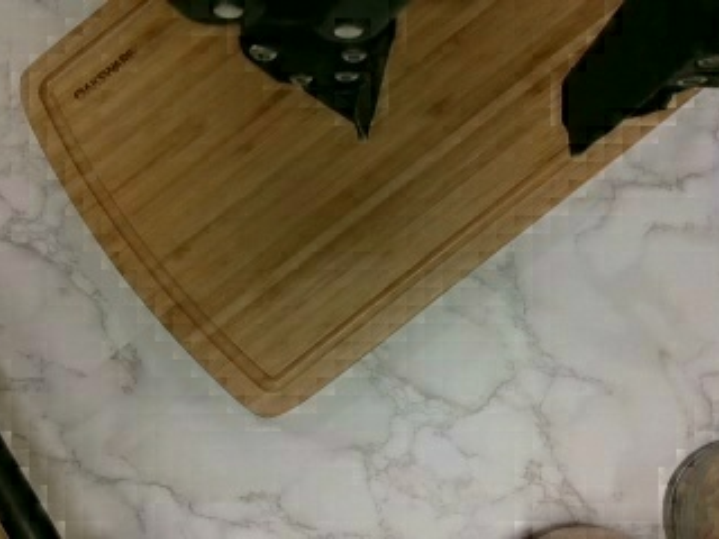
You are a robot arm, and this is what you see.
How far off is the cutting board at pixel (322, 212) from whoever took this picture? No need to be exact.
448 millimetres.
